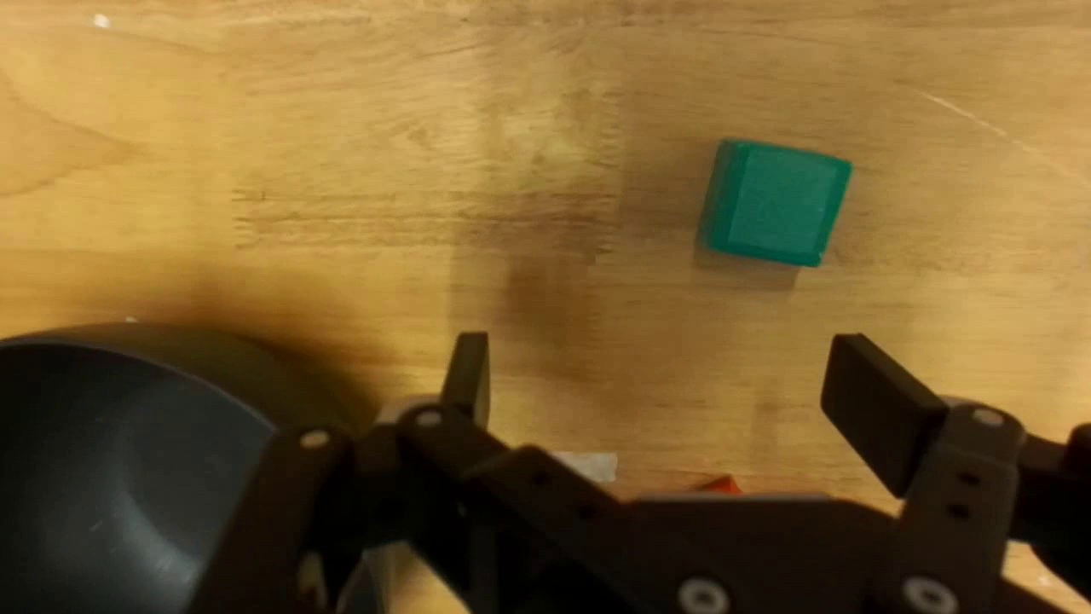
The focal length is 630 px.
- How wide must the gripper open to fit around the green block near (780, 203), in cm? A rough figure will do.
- Best guess: 4 cm.
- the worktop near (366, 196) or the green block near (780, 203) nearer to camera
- That would be the green block.
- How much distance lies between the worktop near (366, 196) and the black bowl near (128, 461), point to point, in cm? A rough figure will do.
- Around 16 cm, point to point.
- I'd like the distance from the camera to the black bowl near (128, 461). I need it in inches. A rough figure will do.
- It's 10 in away.
